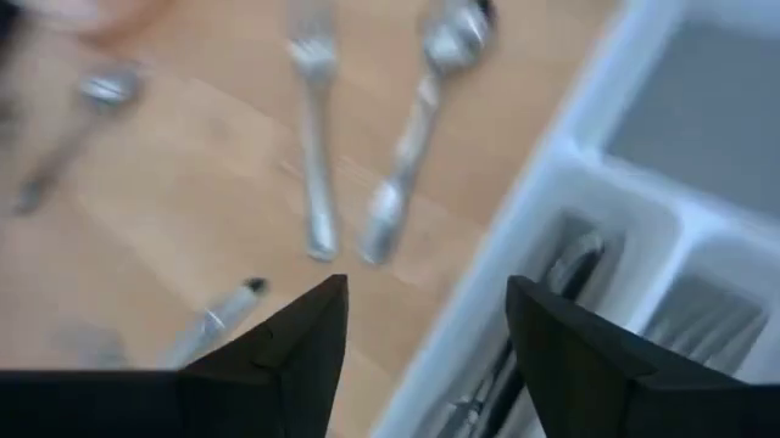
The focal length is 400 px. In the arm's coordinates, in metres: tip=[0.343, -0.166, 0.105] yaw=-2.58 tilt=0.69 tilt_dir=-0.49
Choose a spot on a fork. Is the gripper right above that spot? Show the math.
Fork: at (315, 158)
Spot straight below the gripper: (473, 295)
Error right in the picture ≈ -0.104 m
Error up in the picture ≈ 0.089 m
Picture right, in the arm's axes = (cos(yaw), sin(yaw)) = (cos(-2.58), sin(-2.58)) = (-0.846, -0.533)
Picture up, in the arm's axes = (-sin(yaw), cos(yaw)) = (0.533, -0.846)
Move = error right × picture right + error up × picture up = -0.104 × (-0.846, -0.533) + 0.089 × (0.533, -0.846) = (0.135, -0.020) m
Goal = tip + move = (0.343, -0.166) + (0.135, -0.020) = (0.478, -0.186) m
Length of the move = √(0.135² + (-0.020)²) = 0.136 m
Lined up (within 0.02 m)? 0.136 ≥ 0.02, so no
